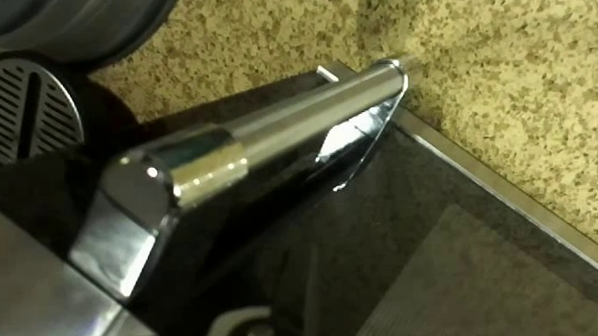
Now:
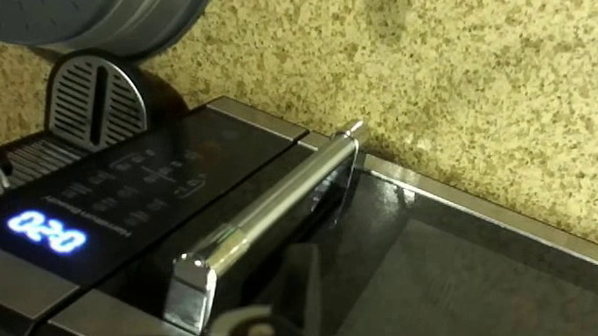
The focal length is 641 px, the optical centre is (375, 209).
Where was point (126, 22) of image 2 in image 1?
[68, 21]
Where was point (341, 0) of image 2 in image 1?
[329, 17]
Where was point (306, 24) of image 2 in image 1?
[286, 42]
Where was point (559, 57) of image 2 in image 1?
[589, 106]
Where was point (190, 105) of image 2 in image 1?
[143, 125]
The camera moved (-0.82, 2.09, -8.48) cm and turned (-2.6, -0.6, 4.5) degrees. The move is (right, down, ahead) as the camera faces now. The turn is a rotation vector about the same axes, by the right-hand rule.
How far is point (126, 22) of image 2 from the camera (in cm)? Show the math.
In image 1: (68, 21)
Lens distortion: small
Without the rotation = (68, 21) rotated by (2.6, 0.6, -4.5) degrees = (57, 15)
Disparity in x = 57 - 126 = -69 px
Pixels from centre = 57 - 375 = -318 px
Depth = (focal length * move right - pixels from centre * move ahead) / disparity = (641 * (-0.82) - (-318) * (-8.48)) / (-69) = (-525.62 - 2696.64) / (-69) = -3222.26 / (-69) = 46.7 cm
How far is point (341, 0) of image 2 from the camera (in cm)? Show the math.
In image 1: (329, 17)
Lens distortion: small
Without the rotation = (329, 17) rotated by (2.6, 0.6, -4.5) degrees = (319, -11)
Disparity in x = 319 - 341 = -22 px
Pixels from centre = 319 - 375 = -56 px
Depth = (focal length * move right - pixels from centre * move ahead) / disparity = (641 * (-0.82) - (-56) * (-8.48)) / (-22) = (-525.62 - 474.88) / (-22) = -1000.5 / (-22) = 45.5 cm
